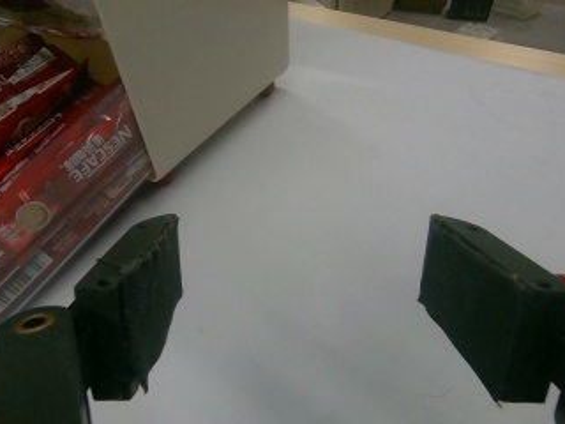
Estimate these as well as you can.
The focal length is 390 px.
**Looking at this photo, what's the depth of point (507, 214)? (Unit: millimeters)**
226 millimeters.

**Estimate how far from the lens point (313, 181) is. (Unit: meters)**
0.250 meters.

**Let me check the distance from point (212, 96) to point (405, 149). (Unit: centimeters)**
13.5 centimeters.

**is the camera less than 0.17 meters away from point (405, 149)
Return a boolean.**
False

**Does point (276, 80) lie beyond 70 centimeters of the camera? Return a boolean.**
False

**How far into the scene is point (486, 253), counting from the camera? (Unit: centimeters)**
7.9 centimeters.

